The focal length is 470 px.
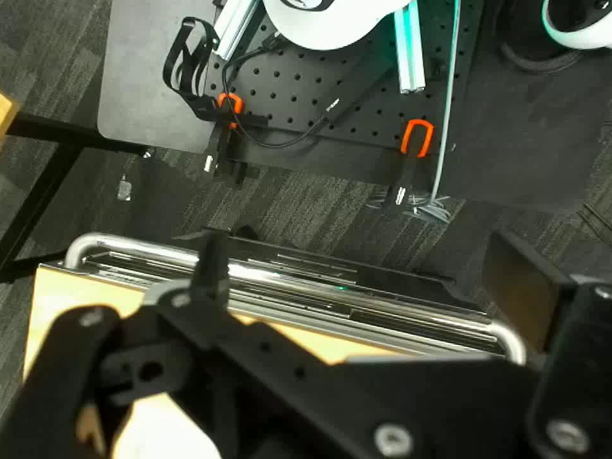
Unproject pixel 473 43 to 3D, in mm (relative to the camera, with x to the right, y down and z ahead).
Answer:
(195, -217, 548)

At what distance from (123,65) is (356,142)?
0.34 m

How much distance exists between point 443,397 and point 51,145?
1.75 m

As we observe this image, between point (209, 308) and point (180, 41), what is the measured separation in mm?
531

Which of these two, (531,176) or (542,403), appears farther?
(531,176)

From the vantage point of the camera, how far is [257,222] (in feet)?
4.86

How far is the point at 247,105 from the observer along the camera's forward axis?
590 mm

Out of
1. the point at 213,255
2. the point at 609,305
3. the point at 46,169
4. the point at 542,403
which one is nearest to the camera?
the point at 542,403

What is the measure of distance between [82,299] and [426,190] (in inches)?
19.72

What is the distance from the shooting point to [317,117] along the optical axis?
58.1cm

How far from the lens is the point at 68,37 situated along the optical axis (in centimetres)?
149.3

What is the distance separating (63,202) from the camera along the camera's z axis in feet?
5.16

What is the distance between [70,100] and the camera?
1523mm

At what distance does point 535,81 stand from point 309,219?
37.37 inches

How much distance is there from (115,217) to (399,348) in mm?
1250

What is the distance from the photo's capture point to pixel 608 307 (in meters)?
0.11

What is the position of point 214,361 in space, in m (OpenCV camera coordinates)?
(-0.019, 0.027, 0.094)

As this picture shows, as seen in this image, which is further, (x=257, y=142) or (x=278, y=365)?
(x=257, y=142)

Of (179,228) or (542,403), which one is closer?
(542,403)

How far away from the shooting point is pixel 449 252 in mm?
1407

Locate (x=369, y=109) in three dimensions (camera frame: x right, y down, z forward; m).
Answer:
(0.078, -0.147, 0.575)

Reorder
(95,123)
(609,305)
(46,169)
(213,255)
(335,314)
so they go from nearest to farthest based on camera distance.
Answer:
1. (609,305)
2. (213,255)
3. (335,314)
4. (46,169)
5. (95,123)

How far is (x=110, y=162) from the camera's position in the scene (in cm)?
153.2
